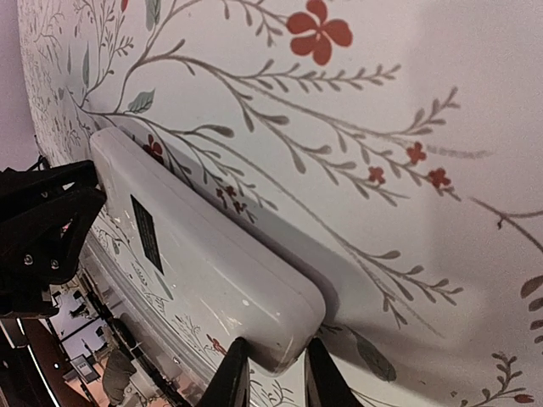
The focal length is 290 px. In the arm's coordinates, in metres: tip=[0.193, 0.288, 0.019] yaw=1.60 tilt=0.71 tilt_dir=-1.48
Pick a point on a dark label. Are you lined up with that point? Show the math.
Dark label: pixel (144, 220)
Going straight down, the gripper lands at: (276, 351)
Gap right in the image: about -0.058 m
Gap up in the image: about 0.037 m
Image right, in the arm's axes = (cos(yaw), sin(yaw)) = (cos(1.60), sin(1.60)) = (-0.029, 1.000)
Image up, in the arm's axes = (-sin(yaw), cos(yaw)) = (-1.000, -0.029)
Move = gap right * image right + gap up * image up = -0.058 * (-0.029, 1.000) + 0.037 * (-1.000, -0.029) = (-0.035, -0.059) m
Goal = tip + move = (0.193, 0.288) + (-0.035, -0.059) = (0.158, 0.229) m
Length of the move = sqrt((-0.035)^2 + (-0.059)^2) = 0.069 m
Lined up (within 0.02 m)? 0.069 >= 0.02, so no
